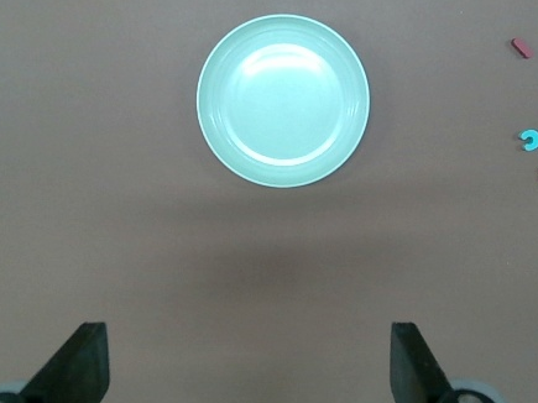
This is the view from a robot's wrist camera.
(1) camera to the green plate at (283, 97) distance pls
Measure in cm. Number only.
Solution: 56.4
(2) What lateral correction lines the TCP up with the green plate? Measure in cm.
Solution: 1.3 right
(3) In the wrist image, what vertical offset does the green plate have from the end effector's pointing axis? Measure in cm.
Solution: 9.0 up
